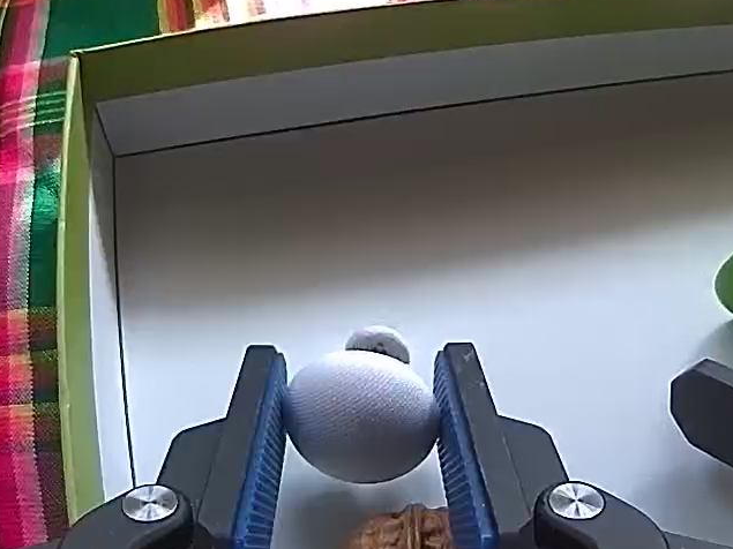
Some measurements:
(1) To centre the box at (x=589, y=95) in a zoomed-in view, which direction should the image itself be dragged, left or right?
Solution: left
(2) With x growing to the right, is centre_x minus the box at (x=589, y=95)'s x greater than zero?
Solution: no
